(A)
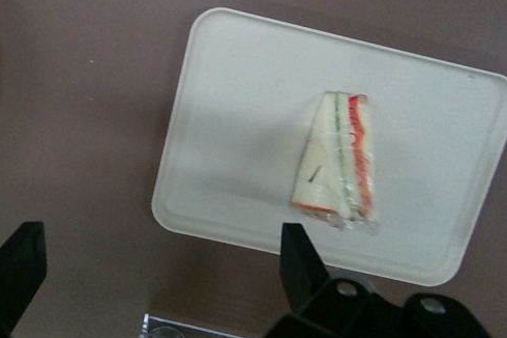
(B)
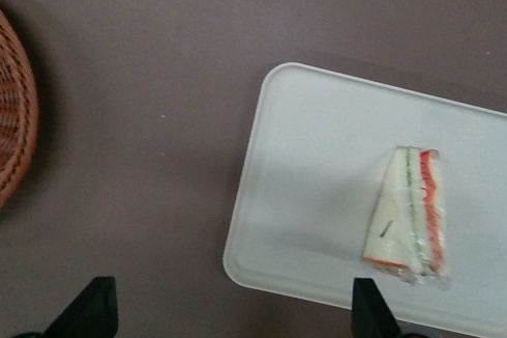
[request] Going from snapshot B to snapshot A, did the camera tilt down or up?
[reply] down
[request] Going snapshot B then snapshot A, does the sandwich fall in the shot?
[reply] no
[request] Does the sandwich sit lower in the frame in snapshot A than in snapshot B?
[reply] no
